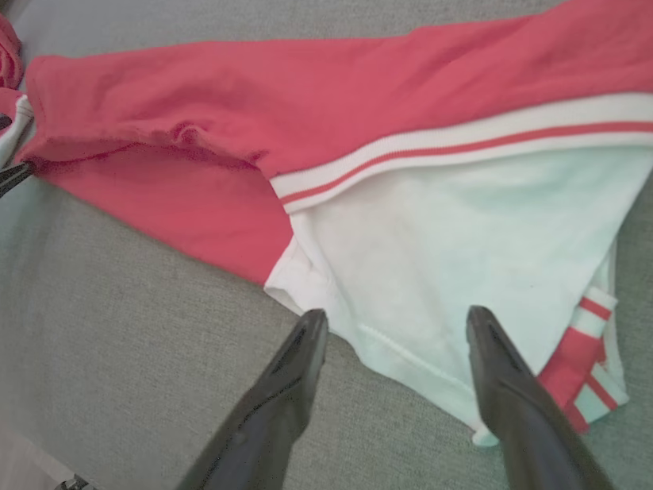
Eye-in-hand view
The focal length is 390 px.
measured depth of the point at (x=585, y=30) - 130 mm
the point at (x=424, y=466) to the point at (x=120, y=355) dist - 204 mm
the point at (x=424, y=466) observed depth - 153 mm
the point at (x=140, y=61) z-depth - 293 mm
